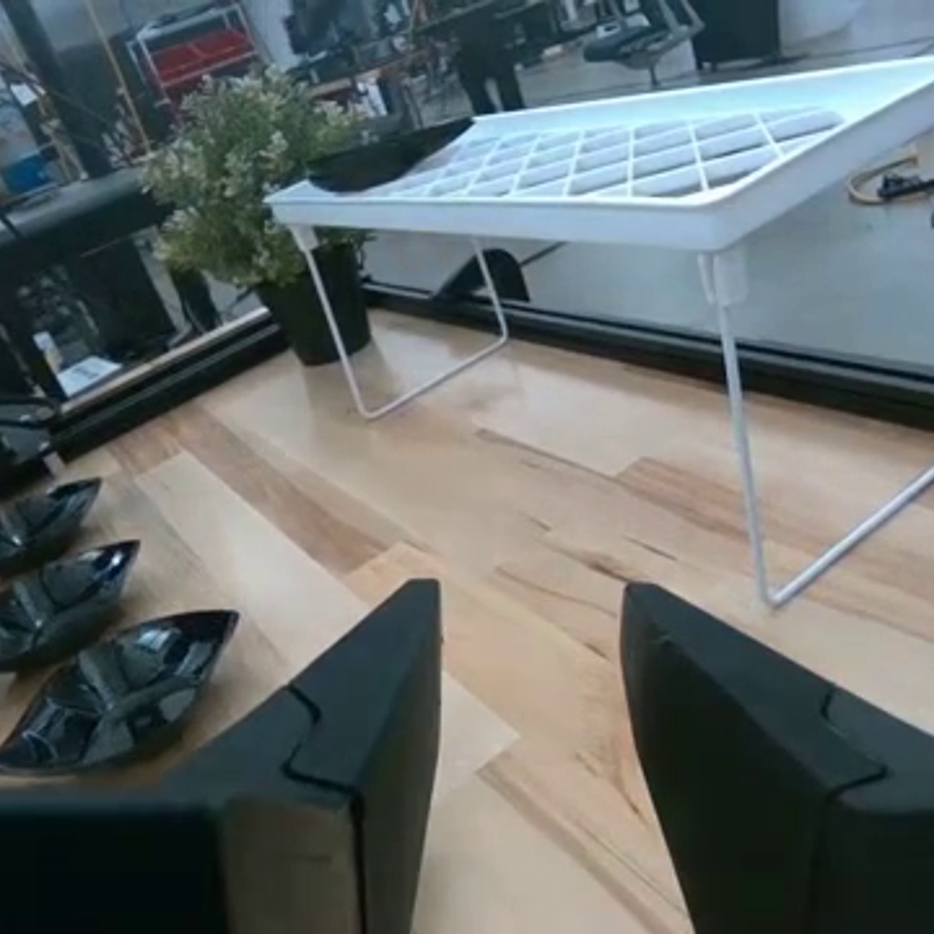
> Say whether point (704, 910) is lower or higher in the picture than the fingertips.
Lower
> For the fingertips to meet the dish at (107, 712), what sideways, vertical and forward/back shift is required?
Left 15.3 centimeters, then down 15.9 centimeters, then forward 19.3 centimeters
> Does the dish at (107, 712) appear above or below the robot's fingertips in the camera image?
Below
